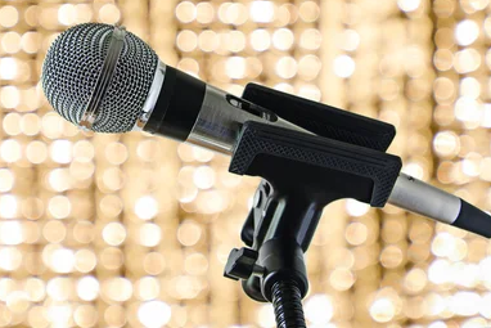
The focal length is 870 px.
From the look of it, the silver wire mesh head located at 85,73 is 0.397 metres from the camera.
Taking depth into account, the black band on microphone located at 176,106 and the silver wire mesh head located at 85,73 are 0.044 metres apart.
The black band on microphone located at 176,106 has a depth from the camera of 0.393 metres.
The distance between the lens and the black microphone clip located at 302,189 is 0.388 metres.
The estimated depth of the microphone located at 188,108 from the camera is 0.393 metres.
The range from the camera to the spot at 185,131 is 0.395 metres.
